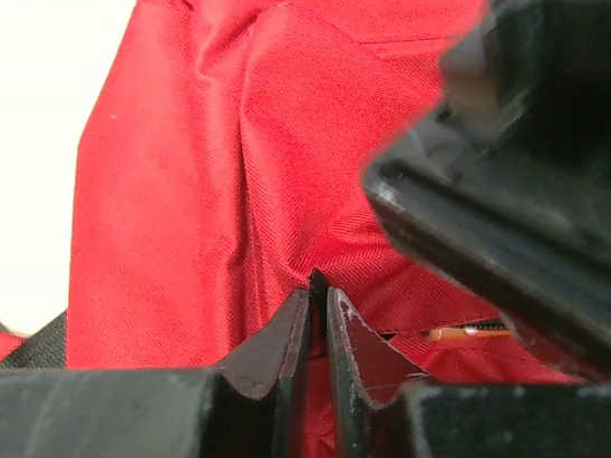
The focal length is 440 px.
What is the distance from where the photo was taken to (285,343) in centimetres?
10.0

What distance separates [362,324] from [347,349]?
13 mm

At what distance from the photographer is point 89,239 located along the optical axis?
18.1 centimetres

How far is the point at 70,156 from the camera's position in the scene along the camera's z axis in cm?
20.8

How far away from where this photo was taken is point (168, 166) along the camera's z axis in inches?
7.07

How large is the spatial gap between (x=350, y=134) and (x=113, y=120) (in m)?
0.098

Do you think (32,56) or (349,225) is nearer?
(349,225)

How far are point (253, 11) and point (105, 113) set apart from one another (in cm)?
7.4

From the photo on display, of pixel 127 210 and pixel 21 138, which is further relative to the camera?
pixel 21 138

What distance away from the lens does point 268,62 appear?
16.5 centimetres

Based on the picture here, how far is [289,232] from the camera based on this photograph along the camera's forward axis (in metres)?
0.157

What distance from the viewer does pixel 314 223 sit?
0.533 ft

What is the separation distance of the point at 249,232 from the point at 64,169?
10.3 centimetres

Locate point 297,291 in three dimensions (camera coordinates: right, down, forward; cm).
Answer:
(-0.3, 2.0, 14.0)

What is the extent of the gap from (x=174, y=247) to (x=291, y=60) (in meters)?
0.084

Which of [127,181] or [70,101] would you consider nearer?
[127,181]

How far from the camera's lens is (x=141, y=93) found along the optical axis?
0.183 metres

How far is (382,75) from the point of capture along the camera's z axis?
17.8 cm

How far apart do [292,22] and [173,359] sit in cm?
13.3

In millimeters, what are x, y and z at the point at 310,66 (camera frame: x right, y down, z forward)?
(2, -62, 169)

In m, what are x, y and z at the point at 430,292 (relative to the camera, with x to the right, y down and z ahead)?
(0.046, 0.023, 0.157)
